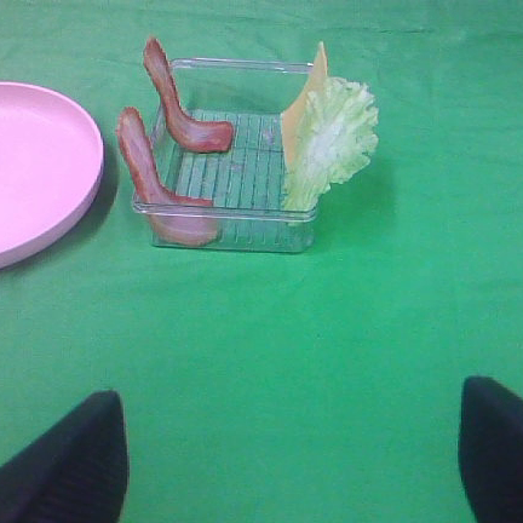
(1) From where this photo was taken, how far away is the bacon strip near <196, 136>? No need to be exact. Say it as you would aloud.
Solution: Fifty-three centimetres
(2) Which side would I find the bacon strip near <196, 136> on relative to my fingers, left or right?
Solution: Left
